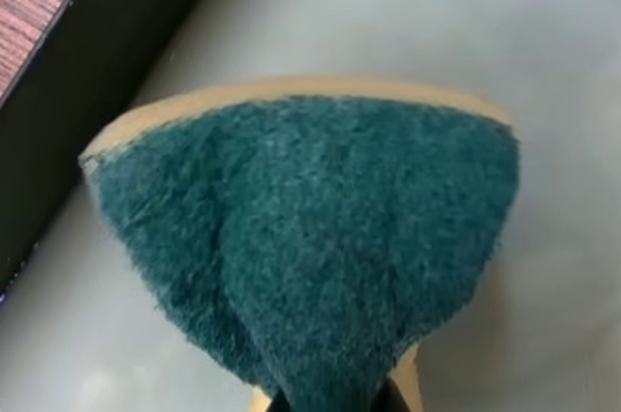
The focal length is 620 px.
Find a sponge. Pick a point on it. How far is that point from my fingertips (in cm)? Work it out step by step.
Where the fingertips would meet: pixel (336, 411), depth ≈ 9.5 cm
Sponge: pixel (305, 195), depth ≈ 7.5 cm
Ahead = object depth − fingertip depth = 7.5 − 9.5 = -2.0 cm
Right of the fingertips ≈ -0.4 cm
Down from the fingertips ≈ -3.4 cm
Distance = √(ahead² + right² + down²) = √((-2.0)² + (-0.4)² + (-3.4)²) = 4.0 cm
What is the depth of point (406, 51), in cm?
14.6
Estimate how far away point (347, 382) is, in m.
0.08
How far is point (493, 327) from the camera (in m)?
0.15
